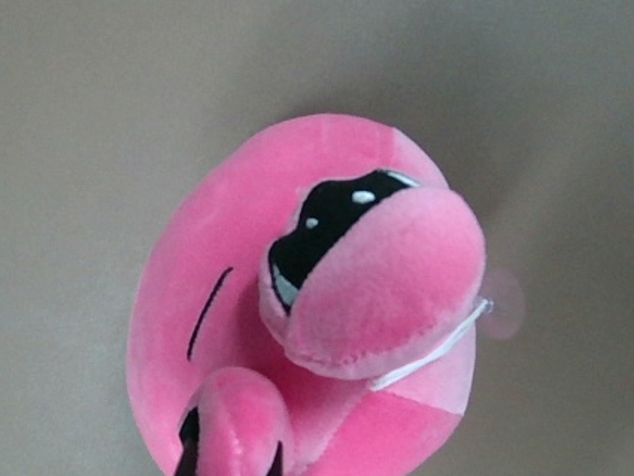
Tell me the distance from the camera to the stalk at (x=231, y=437).
Around 13.2 cm
Say whether the surface at (x=321, y=42) is located less than 60 cm from the camera that shot this. (Y/N)
Y
The surface at (x=123, y=457): less than 60 cm from camera? (Y/N)
Y
whether the surface at (x=319, y=211) is farther from the viewer than the surface at (x=412, y=320)
(Y/N)
Y
Give me the range from the camera to the surface at (x=533, y=90).
Around 33.0 cm
quick q: the surface at (x=197, y=32) under 73 cm from the cam? (Y/N)
Y
Checking: how far is the surface at (x=163, y=343) from my camera right now?
Around 20.0 cm
Between the surface at (x=321, y=42) and the stalk at (x=231, y=437), how far is it?
Around 24.2 cm
